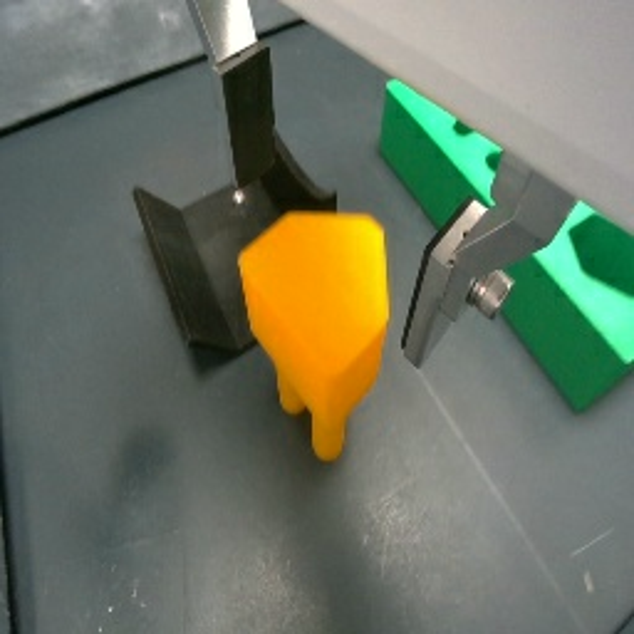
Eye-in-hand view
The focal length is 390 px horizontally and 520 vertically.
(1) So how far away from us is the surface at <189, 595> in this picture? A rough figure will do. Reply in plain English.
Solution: Somewhere near 203 mm.
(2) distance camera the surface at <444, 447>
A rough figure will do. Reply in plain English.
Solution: Estimated at 236 mm.
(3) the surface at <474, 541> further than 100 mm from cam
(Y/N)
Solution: Y
